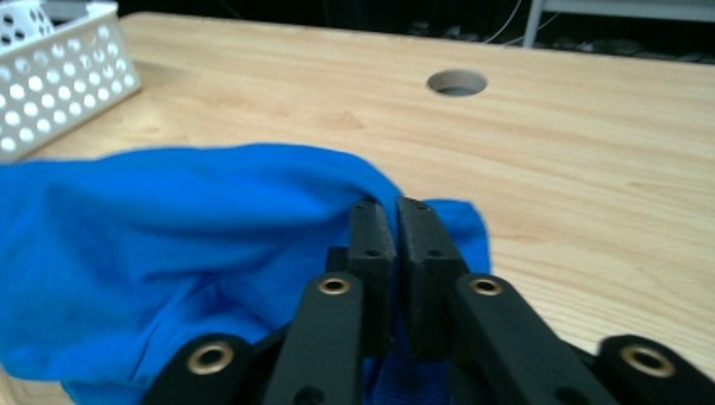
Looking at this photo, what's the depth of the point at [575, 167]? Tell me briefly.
Somewhere near 22.0 cm.
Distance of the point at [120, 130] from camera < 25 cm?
no
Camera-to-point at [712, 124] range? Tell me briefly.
It's roughly 23.7 cm from the lens.
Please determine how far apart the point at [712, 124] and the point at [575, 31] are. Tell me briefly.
They're about 178.1 cm apart.
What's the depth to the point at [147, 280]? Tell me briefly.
Looks like 15.7 cm.
